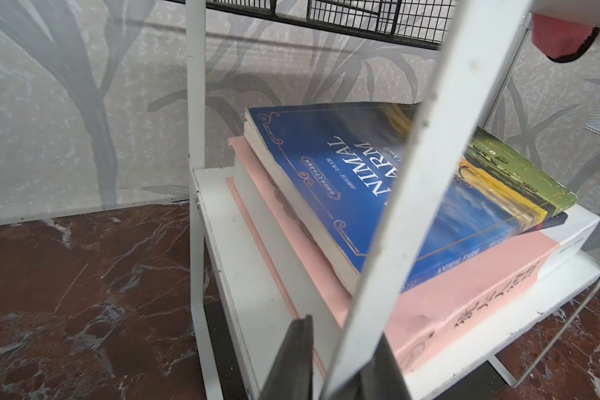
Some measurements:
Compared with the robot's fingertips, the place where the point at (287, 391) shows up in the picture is lower.
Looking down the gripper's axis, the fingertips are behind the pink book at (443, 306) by 3.8 cm.
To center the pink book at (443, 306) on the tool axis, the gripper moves 5.2 cm right and 3.5 cm down.
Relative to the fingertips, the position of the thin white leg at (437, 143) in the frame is higher.
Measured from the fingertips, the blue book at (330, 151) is 11.7 cm away.
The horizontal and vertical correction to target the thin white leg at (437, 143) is 1.6 cm right and 6.8 cm up.
